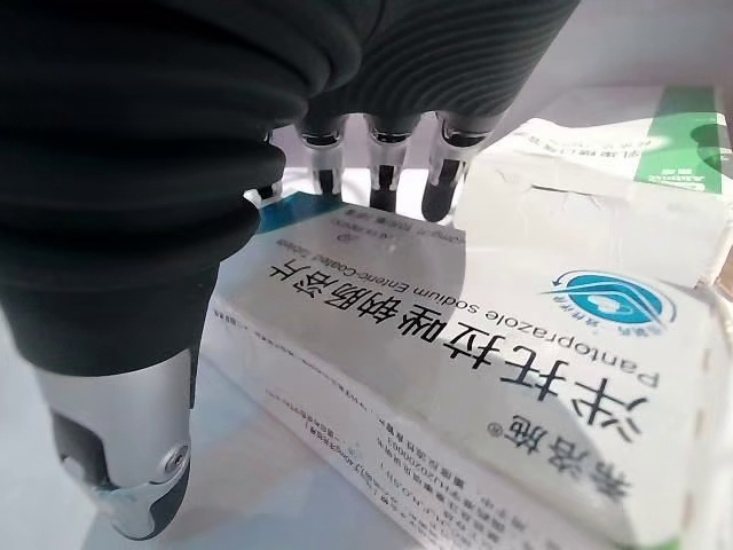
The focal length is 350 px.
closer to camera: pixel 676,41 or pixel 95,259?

pixel 95,259

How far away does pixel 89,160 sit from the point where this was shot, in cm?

approximately 3.5 cm

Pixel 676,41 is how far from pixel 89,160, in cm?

approximately 34.8 cm

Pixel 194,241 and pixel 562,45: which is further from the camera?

pixel 562,45

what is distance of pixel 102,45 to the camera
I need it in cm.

approximately 3.1 cm

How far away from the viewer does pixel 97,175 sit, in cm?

approximately 3.6 cm

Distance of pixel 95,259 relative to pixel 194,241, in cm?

approximately 1.0 cm

